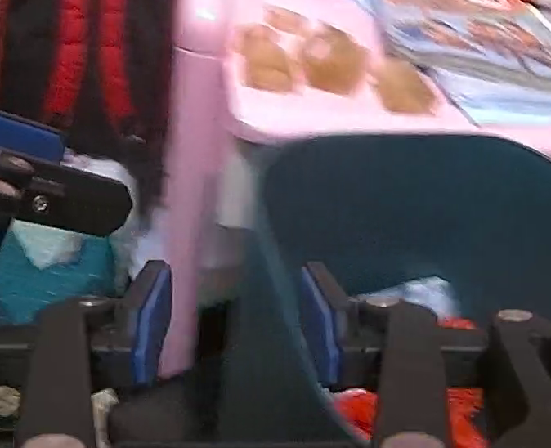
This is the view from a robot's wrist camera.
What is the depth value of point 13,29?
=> 30.9 in
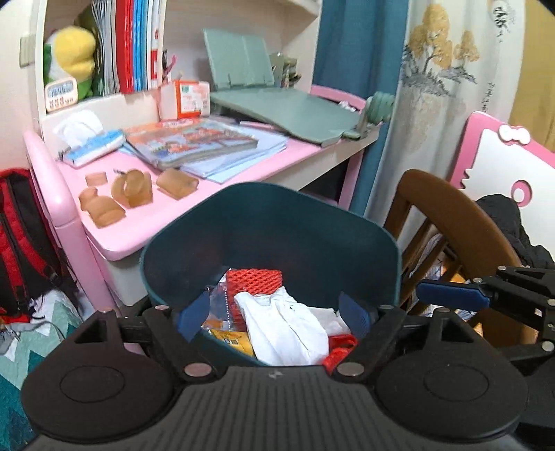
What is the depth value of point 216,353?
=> 6.6 in
